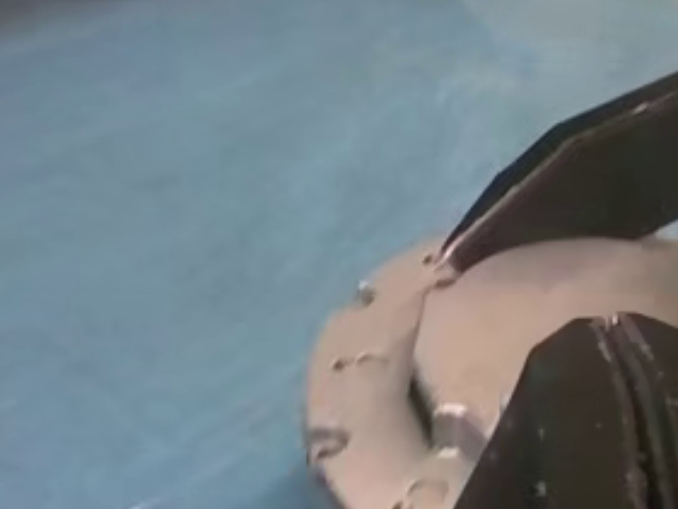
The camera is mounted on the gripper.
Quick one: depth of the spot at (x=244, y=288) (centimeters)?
It's roughly 24.6cm from the lens.
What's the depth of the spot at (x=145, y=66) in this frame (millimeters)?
About 370mm from the camera.
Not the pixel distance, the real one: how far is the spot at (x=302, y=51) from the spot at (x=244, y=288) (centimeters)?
Around 15.4cm.
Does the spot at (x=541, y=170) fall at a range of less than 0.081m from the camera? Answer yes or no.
No
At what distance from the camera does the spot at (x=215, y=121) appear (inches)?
Close to 12.8in.
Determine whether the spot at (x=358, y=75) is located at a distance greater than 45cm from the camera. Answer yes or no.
No
